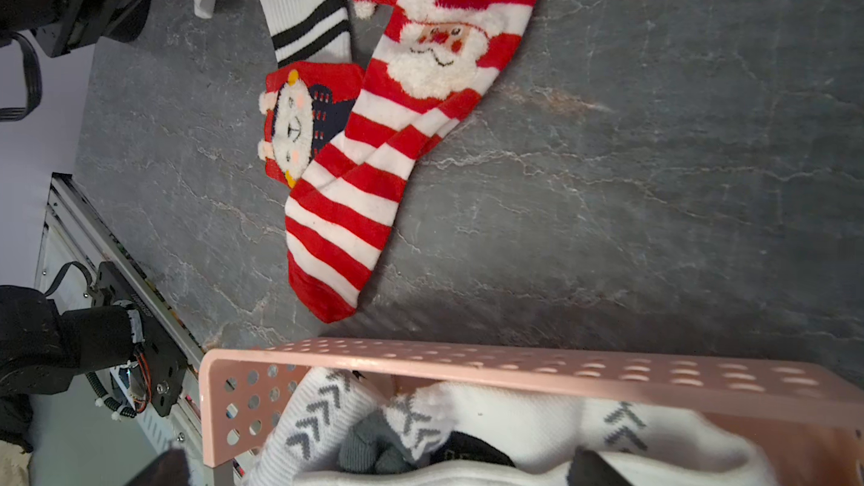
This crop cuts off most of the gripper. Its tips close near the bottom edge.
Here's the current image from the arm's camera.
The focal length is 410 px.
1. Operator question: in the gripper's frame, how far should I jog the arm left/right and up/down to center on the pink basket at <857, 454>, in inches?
6.4 inches right and 1.3 inches down
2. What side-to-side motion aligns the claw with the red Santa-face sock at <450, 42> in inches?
1.6 inches right
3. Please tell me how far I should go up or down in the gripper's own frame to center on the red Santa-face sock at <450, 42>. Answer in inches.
3.2 inches up
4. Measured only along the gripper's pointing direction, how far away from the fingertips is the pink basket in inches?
1.3 inches
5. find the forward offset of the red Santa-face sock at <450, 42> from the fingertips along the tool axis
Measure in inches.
7.2 inches
